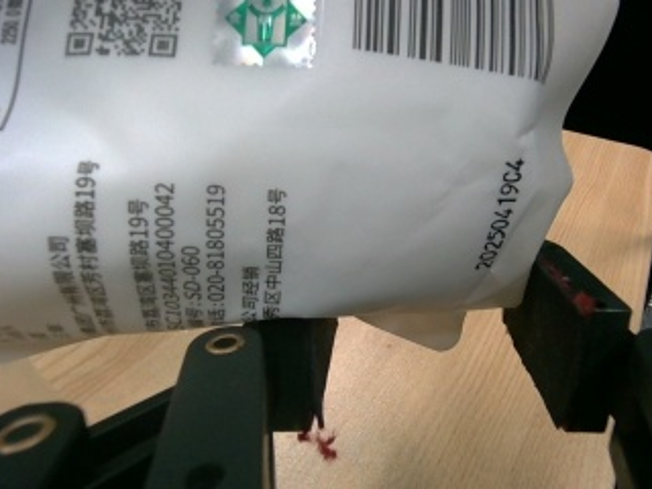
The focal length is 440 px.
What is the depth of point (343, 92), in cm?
6.1
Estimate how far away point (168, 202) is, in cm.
5.9
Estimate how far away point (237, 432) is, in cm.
4.8
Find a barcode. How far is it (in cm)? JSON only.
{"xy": [479, 35], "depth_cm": 6.5}
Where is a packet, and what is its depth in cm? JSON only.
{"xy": [233, 159], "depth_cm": 5.9}
